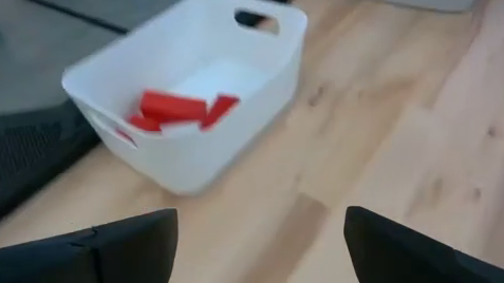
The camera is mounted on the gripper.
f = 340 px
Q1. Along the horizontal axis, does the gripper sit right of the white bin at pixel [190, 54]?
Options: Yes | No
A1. Yes

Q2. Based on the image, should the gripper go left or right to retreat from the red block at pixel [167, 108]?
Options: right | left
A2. right

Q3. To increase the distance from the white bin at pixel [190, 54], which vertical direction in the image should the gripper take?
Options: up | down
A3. down

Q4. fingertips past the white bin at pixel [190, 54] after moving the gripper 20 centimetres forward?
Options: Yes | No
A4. No

